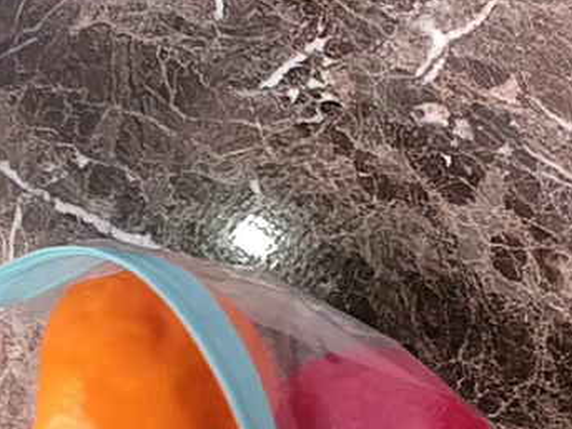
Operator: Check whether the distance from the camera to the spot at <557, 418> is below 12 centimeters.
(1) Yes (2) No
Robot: 2
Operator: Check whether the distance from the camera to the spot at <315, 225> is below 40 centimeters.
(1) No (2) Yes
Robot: 2
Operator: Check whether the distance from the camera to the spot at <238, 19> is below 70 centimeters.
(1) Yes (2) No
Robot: 1
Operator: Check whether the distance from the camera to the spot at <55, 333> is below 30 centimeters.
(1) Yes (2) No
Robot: 1
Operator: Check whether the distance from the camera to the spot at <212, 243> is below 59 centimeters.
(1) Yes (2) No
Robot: 1
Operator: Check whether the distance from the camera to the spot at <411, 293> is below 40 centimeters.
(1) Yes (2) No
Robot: 1
